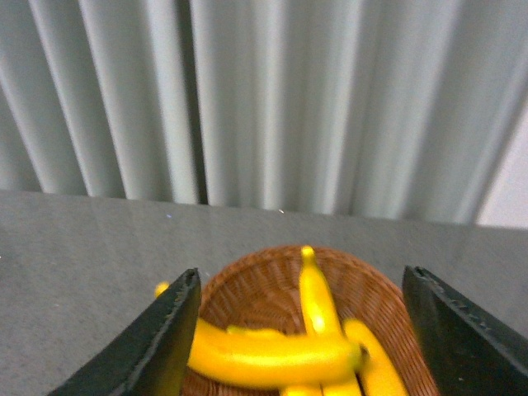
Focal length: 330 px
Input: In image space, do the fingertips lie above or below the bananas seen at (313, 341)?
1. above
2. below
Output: 1
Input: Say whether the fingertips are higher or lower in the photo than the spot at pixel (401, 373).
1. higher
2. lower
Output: 1
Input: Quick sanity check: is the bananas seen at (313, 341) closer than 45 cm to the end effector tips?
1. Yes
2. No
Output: 1
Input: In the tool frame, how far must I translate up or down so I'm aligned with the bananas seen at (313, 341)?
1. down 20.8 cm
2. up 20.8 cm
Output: 1
